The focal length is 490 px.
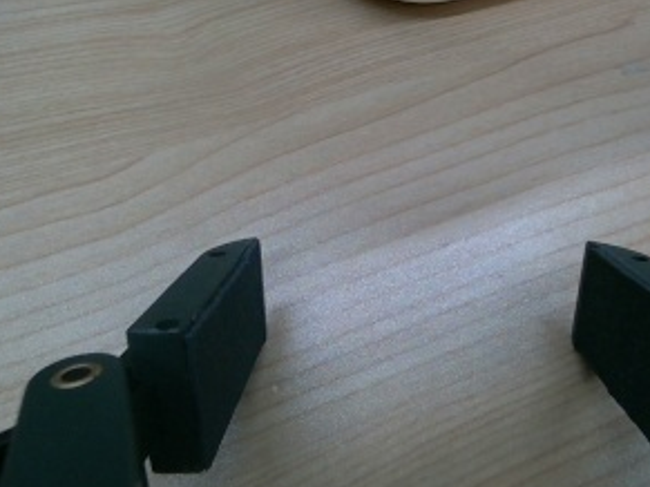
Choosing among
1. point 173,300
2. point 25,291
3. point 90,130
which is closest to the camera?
point 173,300

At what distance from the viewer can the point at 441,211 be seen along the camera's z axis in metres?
0.122

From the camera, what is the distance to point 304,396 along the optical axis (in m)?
0.104

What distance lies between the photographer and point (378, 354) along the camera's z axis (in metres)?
0.107

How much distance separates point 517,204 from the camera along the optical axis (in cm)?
12.1

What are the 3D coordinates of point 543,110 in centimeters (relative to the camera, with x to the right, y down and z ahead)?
(6.4, -3.9, 13.5)

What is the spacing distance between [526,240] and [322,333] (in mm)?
55

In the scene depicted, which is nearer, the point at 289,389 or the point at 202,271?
the point at 202,271

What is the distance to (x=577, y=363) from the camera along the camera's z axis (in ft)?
0.332

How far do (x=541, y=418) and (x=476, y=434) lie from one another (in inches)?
0.56

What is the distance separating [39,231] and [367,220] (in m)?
0.083

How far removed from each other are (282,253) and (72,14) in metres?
0.118

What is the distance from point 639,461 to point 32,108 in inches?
7.09

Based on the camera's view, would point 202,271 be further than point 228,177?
No

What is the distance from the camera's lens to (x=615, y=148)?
4.98 inches

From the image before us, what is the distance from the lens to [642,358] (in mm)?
66

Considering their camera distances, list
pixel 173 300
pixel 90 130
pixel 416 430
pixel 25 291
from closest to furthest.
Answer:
pixel 173 300 < pixel 416 430 < pixel 25 291 < pixel 90 130

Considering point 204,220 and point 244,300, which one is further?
point 204,220

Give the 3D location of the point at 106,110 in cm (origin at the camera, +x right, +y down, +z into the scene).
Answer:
(-6.3, -3.9, 14.8)

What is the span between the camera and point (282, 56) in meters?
0.153

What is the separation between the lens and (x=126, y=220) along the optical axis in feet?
0.423

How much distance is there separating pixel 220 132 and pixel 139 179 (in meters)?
0.025

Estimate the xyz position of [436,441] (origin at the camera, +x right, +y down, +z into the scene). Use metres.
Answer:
(0.023, 0.040, 0.097)
